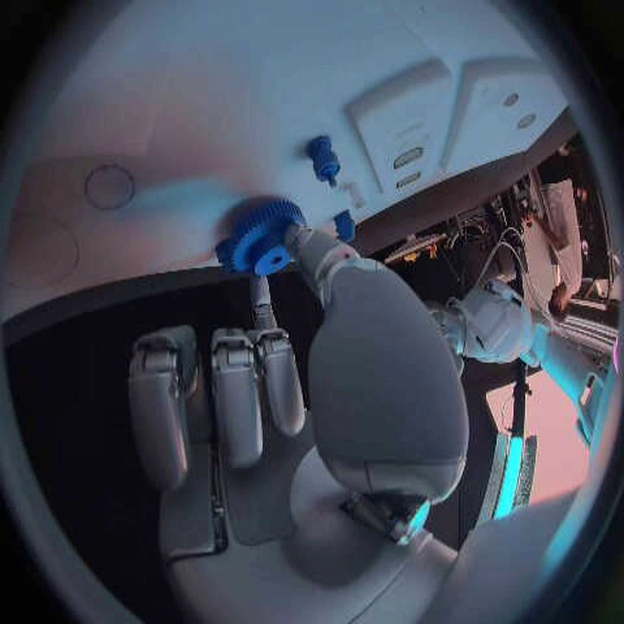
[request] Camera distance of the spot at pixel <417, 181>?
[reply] 14.2 cm
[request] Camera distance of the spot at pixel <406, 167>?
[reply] 11.2 cm
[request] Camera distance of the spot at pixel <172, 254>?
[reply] 10.9 cm
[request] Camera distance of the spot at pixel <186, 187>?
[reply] 6.6 cm
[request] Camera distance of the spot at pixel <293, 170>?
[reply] 9.3 cm
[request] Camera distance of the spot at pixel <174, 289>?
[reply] 17.5 cm
